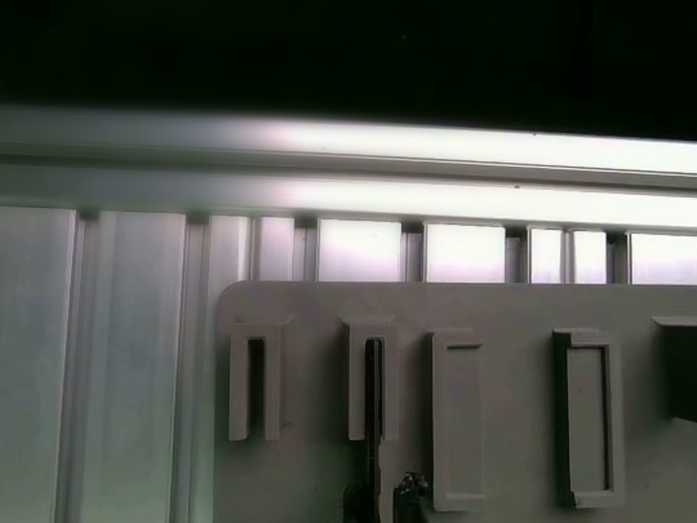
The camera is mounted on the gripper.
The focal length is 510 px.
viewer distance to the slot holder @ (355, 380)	0.161 meters
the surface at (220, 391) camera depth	0.176 meters
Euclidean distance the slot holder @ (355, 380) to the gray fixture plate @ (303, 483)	0.045 meters
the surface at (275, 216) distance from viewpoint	0.189 meters
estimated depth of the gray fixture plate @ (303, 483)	0.173 meters
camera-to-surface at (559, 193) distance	0.197 meters
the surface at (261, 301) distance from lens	0.179 meters
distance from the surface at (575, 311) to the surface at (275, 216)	0.115 meters
